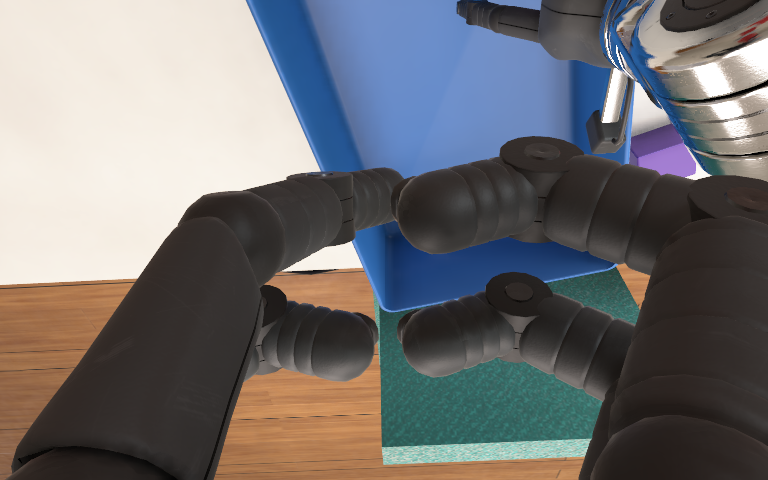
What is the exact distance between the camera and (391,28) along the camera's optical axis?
0.448 metres

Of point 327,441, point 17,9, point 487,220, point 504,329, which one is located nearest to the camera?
point 487,220

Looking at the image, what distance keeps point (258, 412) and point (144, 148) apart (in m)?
2.119

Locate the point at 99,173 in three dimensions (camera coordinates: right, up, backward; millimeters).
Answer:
(-336, 79, -557)

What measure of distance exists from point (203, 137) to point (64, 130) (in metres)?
0.150

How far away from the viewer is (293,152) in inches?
21.42

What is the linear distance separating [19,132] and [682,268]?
647mm

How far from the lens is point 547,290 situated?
0.372ft

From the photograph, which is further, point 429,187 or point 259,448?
point 259,448

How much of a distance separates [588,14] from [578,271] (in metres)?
0.306

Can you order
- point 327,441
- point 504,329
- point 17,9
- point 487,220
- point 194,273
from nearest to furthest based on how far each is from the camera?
point 194,273 → point 487,220 → point 504,329 → point 17,9 → point 327,441

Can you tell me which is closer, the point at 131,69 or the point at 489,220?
the point at 489,220

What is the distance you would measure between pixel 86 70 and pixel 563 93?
48.9 centimetres

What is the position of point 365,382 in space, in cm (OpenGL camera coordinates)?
(-8.7, -67.1, -221.9)

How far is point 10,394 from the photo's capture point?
2225mm

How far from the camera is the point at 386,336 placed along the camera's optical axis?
708 millimetres

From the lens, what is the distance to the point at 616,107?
30.5 centimetres

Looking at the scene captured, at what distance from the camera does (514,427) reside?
1.949 ft

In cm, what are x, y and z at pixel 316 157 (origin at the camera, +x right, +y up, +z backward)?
(-5.7, 7.0, -39.9)

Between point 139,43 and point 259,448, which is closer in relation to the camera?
point 139,43

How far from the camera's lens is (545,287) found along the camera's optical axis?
11.4 centimetres

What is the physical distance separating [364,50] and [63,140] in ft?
1.161

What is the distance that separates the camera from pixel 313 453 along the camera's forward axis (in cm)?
270.1
